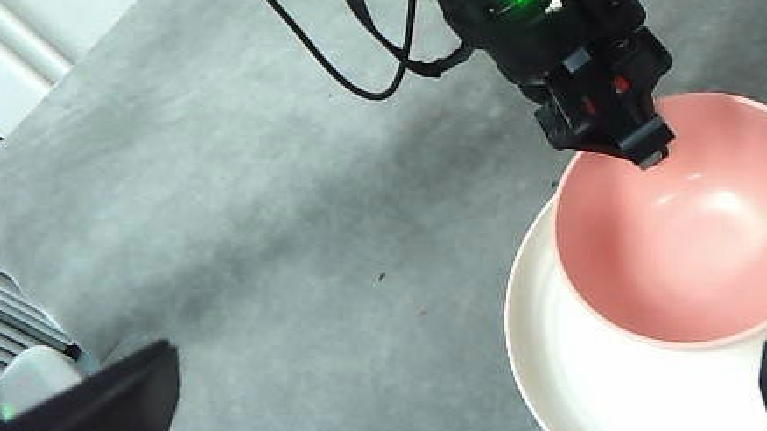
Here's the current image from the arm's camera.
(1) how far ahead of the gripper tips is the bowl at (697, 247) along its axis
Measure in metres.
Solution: 0.245 metres.
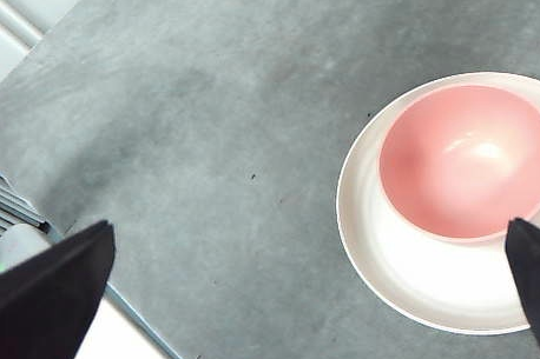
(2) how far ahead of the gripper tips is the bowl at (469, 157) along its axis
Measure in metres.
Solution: 0.278 metres.
